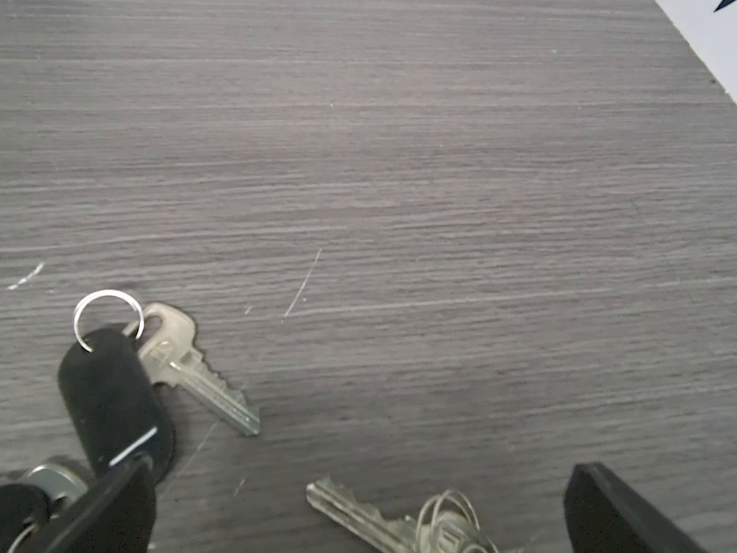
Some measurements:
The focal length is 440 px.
**Question:** In which direction and by how much should the end effector translate sideways to align with the key at <173, 361>?
**Answer:** Left: 6.5 cm

**Question:** Estimate the camera's range to the key at <173, 361>.
**Answer:** 14.3 cm

